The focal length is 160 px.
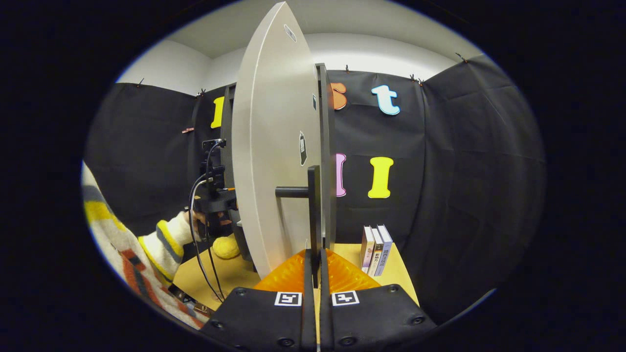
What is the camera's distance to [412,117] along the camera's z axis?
0.830m

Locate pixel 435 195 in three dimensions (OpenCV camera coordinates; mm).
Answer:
(778, 113, 780)

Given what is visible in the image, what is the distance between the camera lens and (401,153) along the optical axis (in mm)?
888

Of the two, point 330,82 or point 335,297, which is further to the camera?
point 330,82

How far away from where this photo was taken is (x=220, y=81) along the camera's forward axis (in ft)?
3.126

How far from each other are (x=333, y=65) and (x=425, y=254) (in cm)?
168.4

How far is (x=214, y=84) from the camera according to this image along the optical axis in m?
0.959

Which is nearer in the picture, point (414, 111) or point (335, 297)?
point (335, 297)

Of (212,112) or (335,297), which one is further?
(212,112)

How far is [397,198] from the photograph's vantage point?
3.089ft

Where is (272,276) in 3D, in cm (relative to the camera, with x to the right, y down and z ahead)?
(-2.9, 7.6, 8.6)

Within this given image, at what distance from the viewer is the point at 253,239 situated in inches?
3.81

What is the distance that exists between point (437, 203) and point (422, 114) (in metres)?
0.682

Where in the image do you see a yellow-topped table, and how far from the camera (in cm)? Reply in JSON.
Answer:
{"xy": [235, 274], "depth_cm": 61.3}

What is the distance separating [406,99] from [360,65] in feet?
1.435

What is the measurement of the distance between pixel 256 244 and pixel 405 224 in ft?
3.777

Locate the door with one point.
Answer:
[274, 162]

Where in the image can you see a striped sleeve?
(166, 236)

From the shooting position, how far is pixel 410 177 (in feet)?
2.964

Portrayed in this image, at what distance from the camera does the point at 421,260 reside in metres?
0.798
